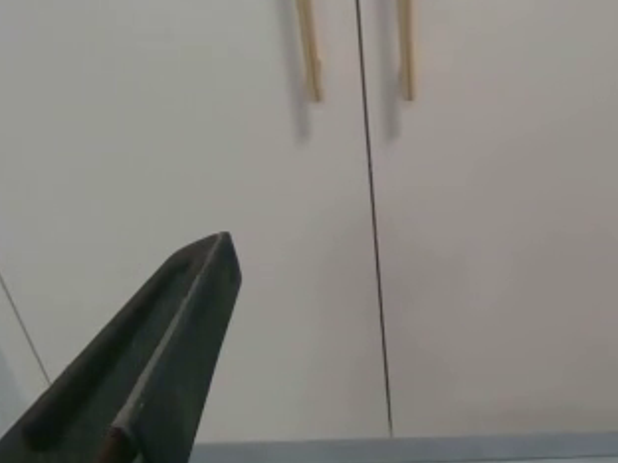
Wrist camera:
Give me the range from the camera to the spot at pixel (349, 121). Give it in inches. 23.5 inches
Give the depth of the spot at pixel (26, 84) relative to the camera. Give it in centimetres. 62.6 centimetres
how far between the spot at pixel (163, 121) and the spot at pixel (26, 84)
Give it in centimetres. 11.7 centimetres
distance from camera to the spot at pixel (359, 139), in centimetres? 60.2 centimetres
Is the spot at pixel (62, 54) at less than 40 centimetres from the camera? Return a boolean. false
